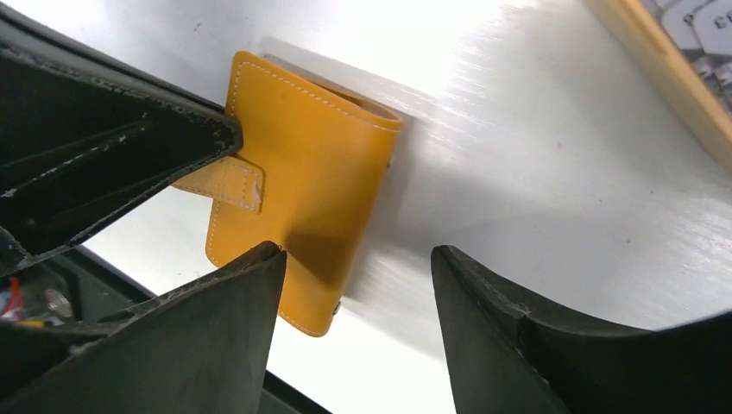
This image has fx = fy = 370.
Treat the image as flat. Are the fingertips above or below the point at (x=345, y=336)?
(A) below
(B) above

B

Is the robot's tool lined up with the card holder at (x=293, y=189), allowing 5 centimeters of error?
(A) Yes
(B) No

A

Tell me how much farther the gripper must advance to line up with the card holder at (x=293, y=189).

19 millimeters

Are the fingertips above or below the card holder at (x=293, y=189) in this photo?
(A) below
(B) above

A

